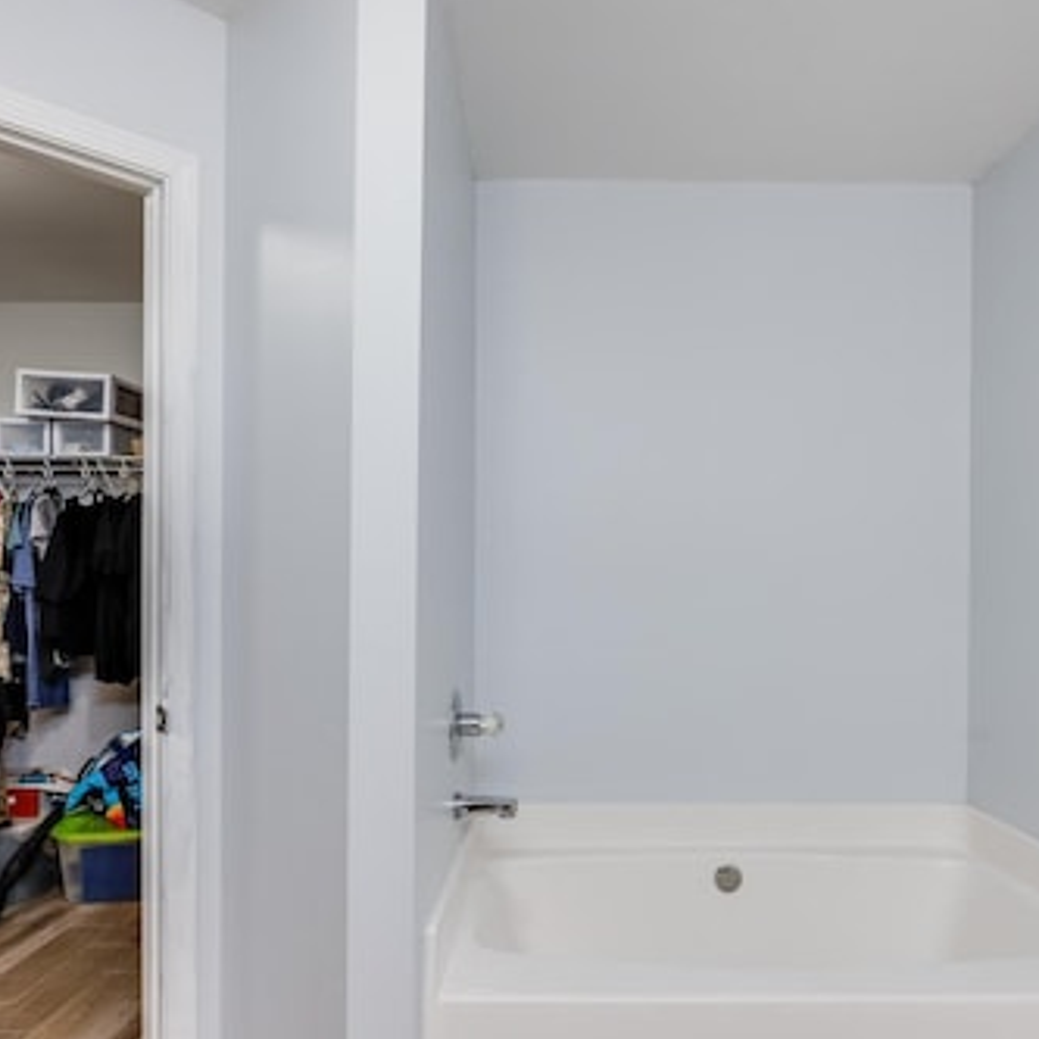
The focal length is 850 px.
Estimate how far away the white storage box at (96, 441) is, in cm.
320.1
